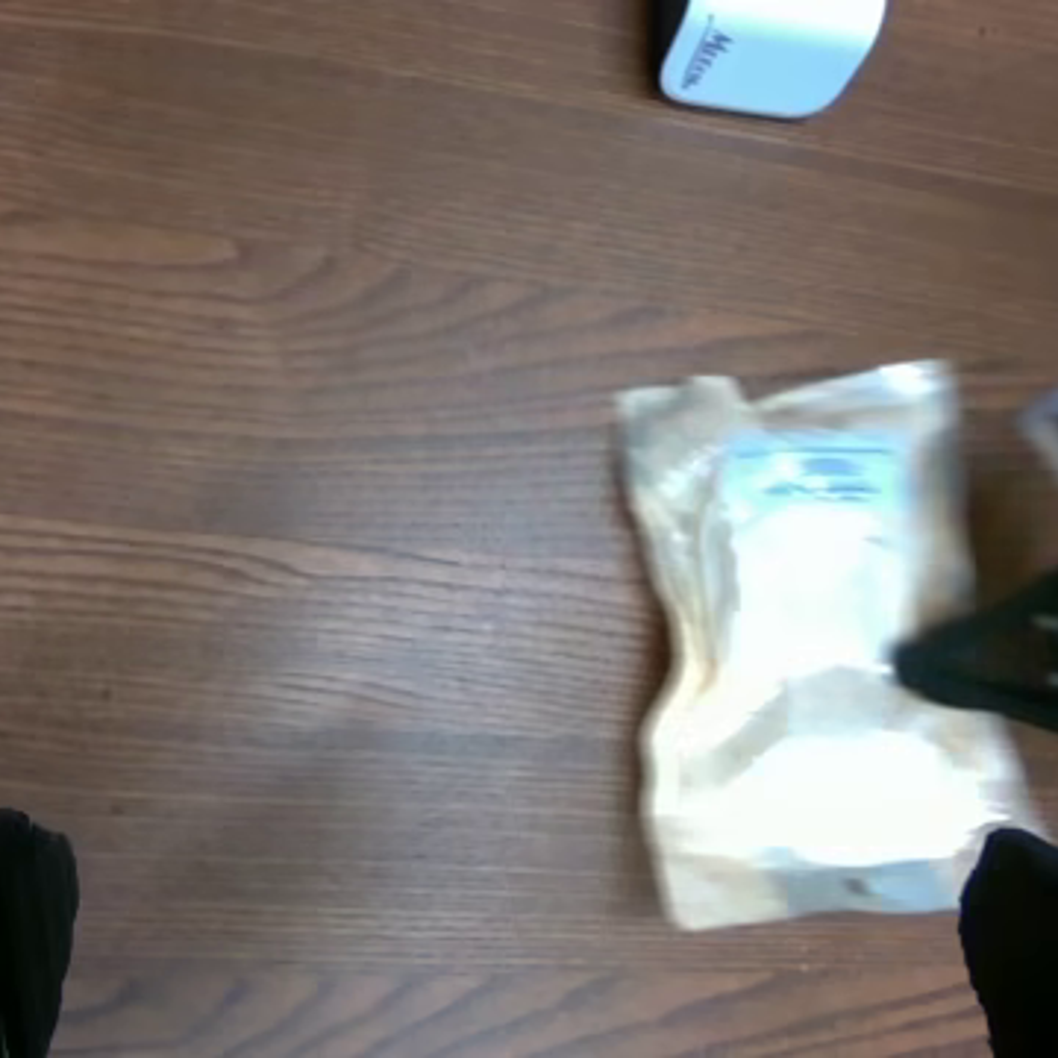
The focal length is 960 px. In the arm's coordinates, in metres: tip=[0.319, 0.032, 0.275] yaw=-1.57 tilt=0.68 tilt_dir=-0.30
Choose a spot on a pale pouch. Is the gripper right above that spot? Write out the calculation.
Pale pouch: pixel (836, 789)
Going straight down, the gripper lands at: (333, 750)
Gap right in the image ~ 0.202 m
Gap up in the image ~ -0.015 m
Image right, in the arm's axes = (cos(yaw), sin(yaw)) = (cos(-1.57), sin(-1.57)) = (0.001, -1.000)
Image up, in the arm's axes = (-sin(yaw), cos(yaw)) = (1.000, 0.001)
Move = gap right * image right + gap up * image up = 0.202 * (0.001, -1.000) + (-0.015) * (1.000, 0.001) = (-0.015, -0.202) m
Goal = tip + move = (0.319, 0.032) + (-0.015, -0.202) = (0.304, -0.170) m
Length of the move = sqrt((-0.015)**2 + (-0.202)**2) = 0.203 m
Lined up (within 0.02 m)? 0.203 >= 0.02, so no
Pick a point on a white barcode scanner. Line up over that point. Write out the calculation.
White barcode scanner: pixel (762, 57)
Going straight down, the gripper lands at: (333, 750)
Gap right in the image ~ 0.170 m
Gap up in the image ~ 0.298 m
Image right, in the arm's axes = (cos(yaw), sin(yaw)) = (cos(-1.57), sin(-1.57)) = (0.001, -1.000)
Image up, in the arm's axes = (-sin(yaw), cos(yaw)) = (1.000, 0.001)
Move = gap right * image right + gap up * image up = 0.170 * (0.001, -1.000) + 0.298 * (1.000, 0.001) = (0.298, -0.170) m
Goal = tip + move = (0.319, 0.032) + (0.298, -0.170) = (0.617, -0.138) m
Length of the move = sqrt(0.298**2 + (-0.170)**2) = 0.343 m
Lined up before moving (within 0.02 m)? 0.343 >= 0.02, so no
